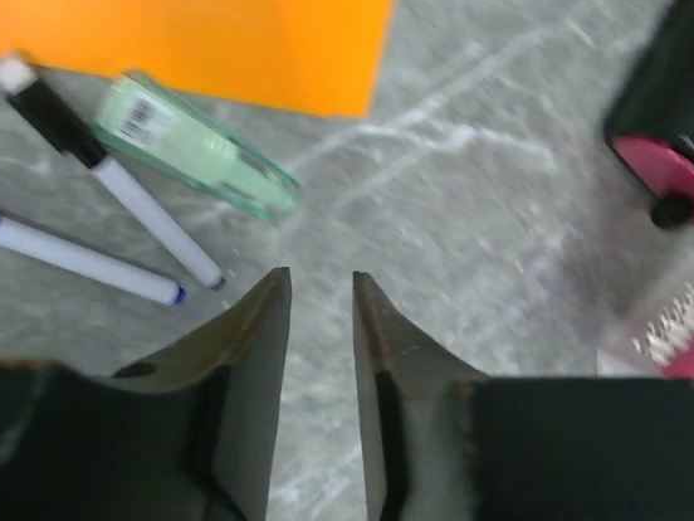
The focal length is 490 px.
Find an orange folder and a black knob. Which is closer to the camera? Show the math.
Orange folder: at (259, 10), depth ≈ 18.2 cm
Black knob: at (673, 212), depth ≈ 34.7 cm
Comparison: 18.2 < 34.7
Closer: orange folder
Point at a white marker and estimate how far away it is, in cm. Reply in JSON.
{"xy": [30, 96], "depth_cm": 14.6}
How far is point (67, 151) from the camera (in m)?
0.160
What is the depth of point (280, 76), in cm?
19.6
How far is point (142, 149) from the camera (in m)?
0.167
